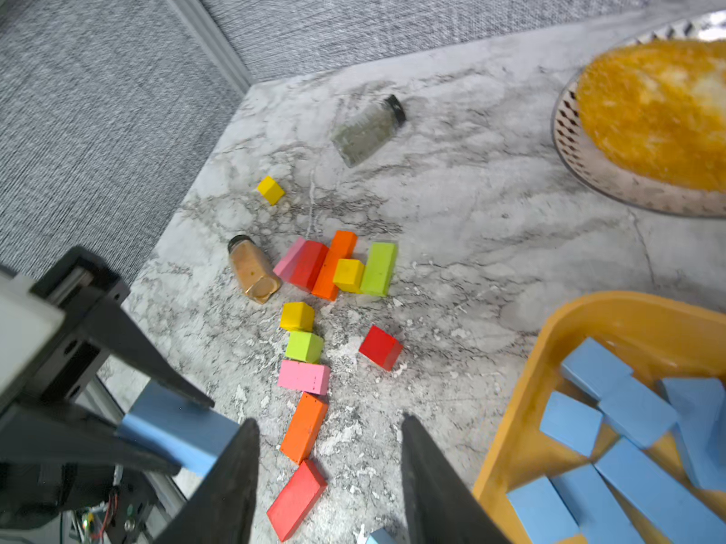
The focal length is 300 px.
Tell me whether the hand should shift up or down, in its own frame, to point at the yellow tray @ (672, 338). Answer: In the gripper frame, pointing straight at the yellow tray @ (672, 338) requires the gripper to move down.
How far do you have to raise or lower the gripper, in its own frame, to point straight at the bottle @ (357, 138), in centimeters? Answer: The TCP, moving up or down in the gripper's own frame to center on the bottle @ (357, 138), needs to go 4.1 centimeters up.
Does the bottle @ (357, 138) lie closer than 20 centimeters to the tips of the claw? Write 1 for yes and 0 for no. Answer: 0
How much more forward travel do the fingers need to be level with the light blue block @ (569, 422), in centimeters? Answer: The along-axis distance from the fingertips to the light blue block @ (569, 422) works out to 8.4 centimeters.
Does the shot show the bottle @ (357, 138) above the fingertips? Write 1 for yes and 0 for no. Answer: 1.
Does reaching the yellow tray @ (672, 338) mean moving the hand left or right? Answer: The yellow tray @ (672, 338) lies to the gripper's right.
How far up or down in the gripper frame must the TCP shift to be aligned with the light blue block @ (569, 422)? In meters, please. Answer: In the gripper frame, the vertical correction needed to align with the light blue block @ (569, 422) is 0.101 meters down.
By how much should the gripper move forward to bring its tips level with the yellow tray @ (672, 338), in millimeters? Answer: The along-axis distance from the fingertips to the yellow tray @ (672, 338) works out to 108 millimeters.
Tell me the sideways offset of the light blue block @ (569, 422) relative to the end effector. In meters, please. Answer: The off-center distance of the light blue block @ (569, 422) from the gripper centerline is 0.167 meters to the right.
